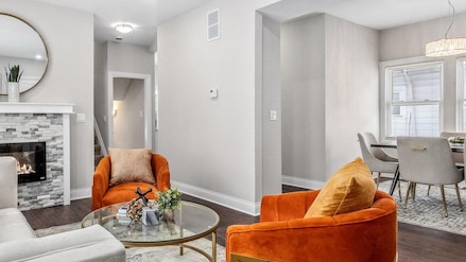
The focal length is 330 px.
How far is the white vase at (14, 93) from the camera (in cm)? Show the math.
Edge pixels: (13, 81), (13, 102)
Physical size ~ 25.2 cm
Size in pixels = 102 - 81 = 21 px
Depth = focal length * physical size / size in pixels = 330 * 25.2 / 21 = 396.0 cm
